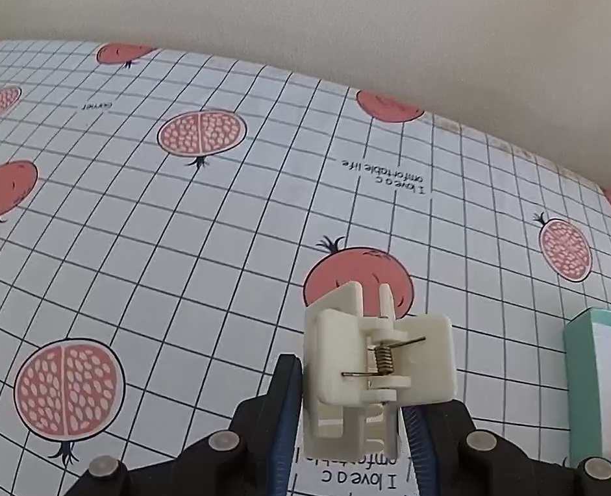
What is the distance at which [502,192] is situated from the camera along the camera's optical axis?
1.030ft

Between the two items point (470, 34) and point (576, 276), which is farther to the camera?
point (470, 34)

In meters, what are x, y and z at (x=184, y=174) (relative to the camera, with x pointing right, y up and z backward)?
(-0.086, 0.052, -0.273)

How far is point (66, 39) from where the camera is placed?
1.399 ft

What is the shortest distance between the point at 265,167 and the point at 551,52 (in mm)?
311

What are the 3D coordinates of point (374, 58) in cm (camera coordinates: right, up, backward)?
(6.8, 20.0, -38.3)

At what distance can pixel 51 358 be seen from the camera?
0.611 ft

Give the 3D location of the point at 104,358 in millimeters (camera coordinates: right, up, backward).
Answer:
(-111, -58, -192)

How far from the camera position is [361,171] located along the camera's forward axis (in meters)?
0.30

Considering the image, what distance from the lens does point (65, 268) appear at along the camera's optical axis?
0.22 metres

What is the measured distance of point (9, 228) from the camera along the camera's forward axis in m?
0.23

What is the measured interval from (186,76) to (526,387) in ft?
1.24

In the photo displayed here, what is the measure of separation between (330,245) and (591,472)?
20.9 centimetres

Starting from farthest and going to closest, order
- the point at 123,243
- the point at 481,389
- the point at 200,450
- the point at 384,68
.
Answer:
the point at 384,68 → the point at 123,243 → the point at 481,389 → the point at 200,450

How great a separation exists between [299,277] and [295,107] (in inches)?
6.73

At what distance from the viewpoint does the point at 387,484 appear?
174 mm

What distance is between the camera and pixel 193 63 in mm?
356

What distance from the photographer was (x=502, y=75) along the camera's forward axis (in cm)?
35.4

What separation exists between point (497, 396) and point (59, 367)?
0.25 metres

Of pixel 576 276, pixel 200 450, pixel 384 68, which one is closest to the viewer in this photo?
pixel 200 450

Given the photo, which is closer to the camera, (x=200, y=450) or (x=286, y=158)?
(x=200, y=450)

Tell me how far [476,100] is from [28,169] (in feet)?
1.43

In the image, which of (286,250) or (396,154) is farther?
(396,154)
